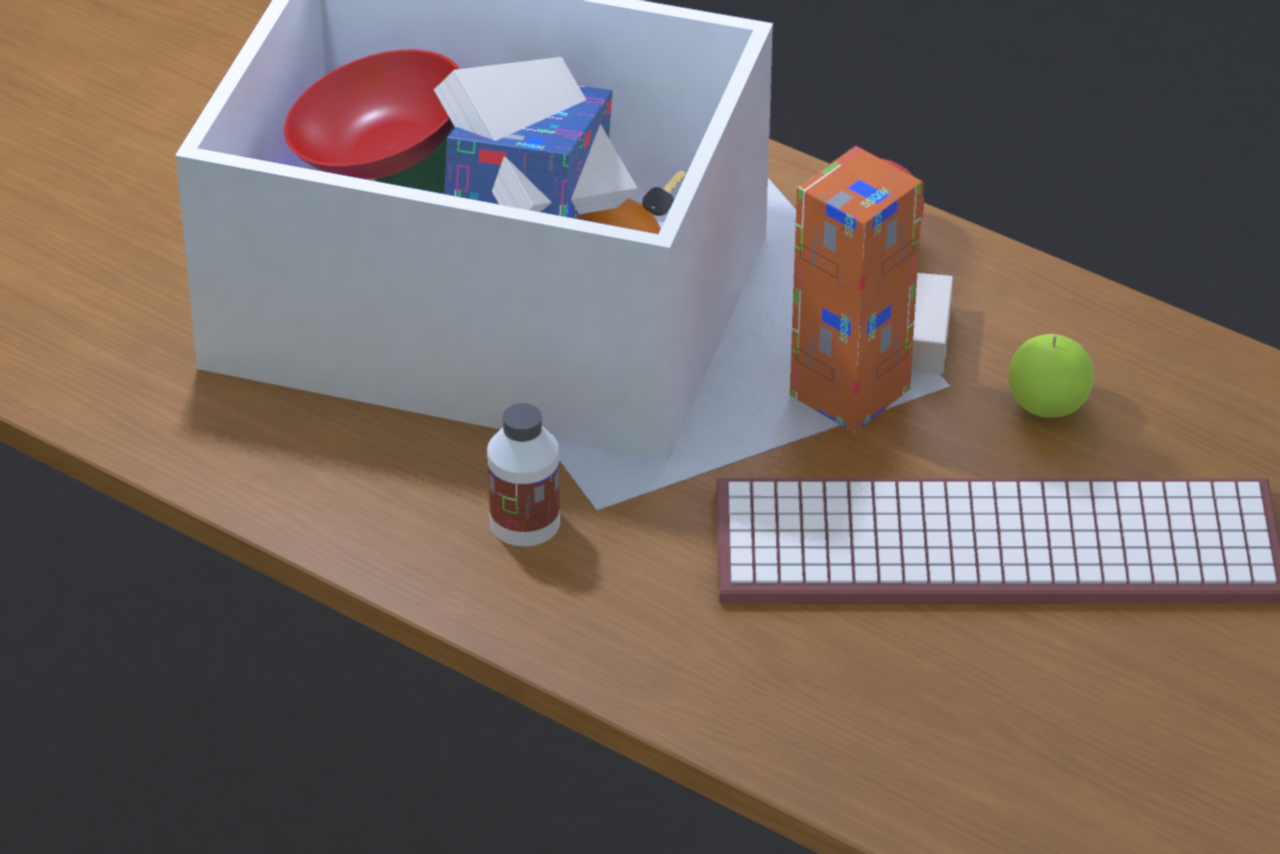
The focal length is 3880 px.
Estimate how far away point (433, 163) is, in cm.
317.3
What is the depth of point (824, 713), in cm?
287.6
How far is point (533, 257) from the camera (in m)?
2.980
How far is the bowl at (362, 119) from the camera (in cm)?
317.2
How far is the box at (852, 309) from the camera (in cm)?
322.4
